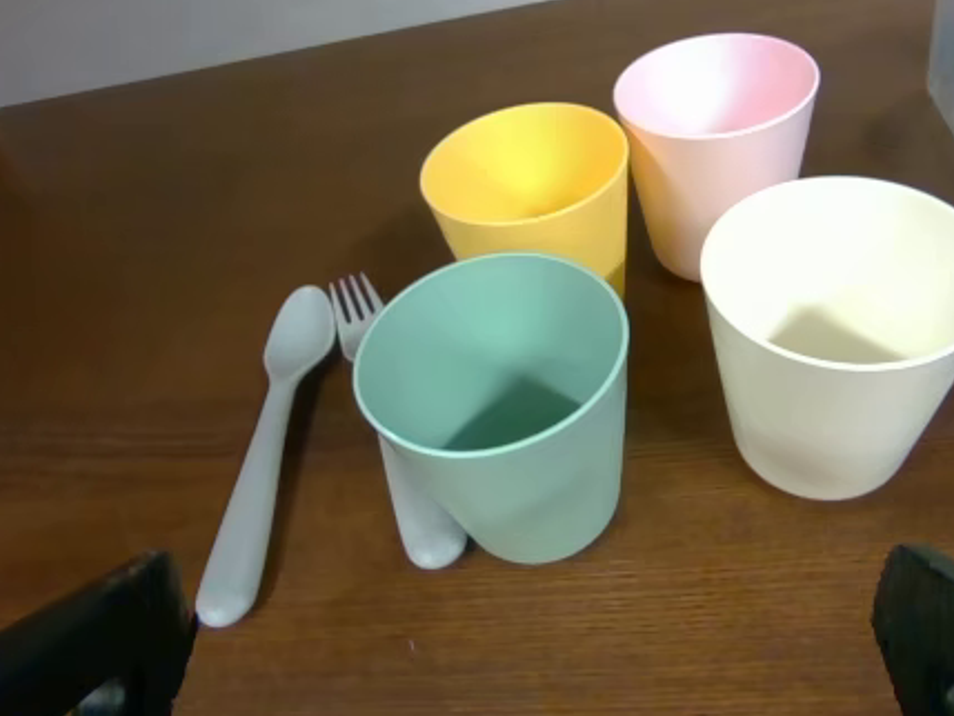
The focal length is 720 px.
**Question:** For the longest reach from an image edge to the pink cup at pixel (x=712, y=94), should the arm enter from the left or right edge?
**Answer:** left

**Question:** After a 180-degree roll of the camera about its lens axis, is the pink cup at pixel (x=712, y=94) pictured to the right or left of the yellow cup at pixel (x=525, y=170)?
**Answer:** left

